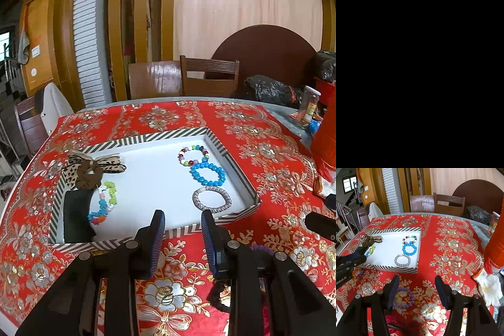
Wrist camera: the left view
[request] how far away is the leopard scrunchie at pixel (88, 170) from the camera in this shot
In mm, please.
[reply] approx. 296 millimetres
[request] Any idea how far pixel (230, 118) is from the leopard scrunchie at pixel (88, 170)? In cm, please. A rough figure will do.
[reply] approx. 45 centimetres
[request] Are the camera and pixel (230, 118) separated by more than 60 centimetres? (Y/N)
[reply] N
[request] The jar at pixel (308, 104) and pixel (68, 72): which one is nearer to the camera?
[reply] the jar at pixel (308, 104)
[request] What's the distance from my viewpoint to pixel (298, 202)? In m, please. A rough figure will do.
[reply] approx. 0.23 metres
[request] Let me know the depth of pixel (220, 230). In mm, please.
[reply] approx. 87 millimetres
